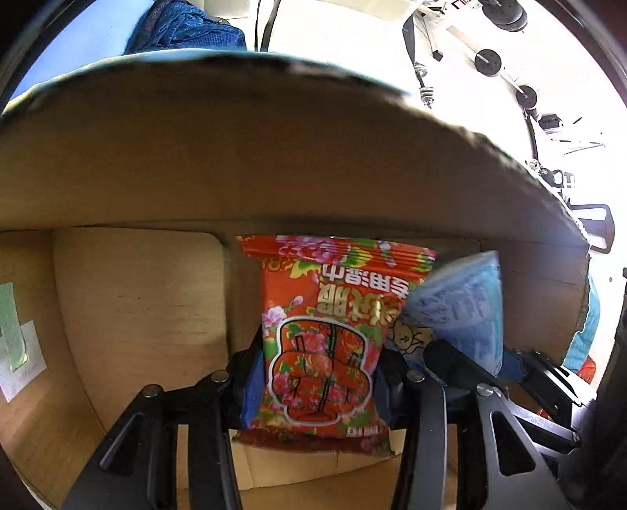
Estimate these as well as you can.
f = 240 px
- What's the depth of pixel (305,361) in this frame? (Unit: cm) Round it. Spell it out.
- nine centimetres
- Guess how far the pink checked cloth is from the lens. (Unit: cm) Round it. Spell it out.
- not visible
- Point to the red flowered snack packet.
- (321,345)
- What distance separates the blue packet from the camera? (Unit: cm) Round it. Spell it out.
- ten centimetres
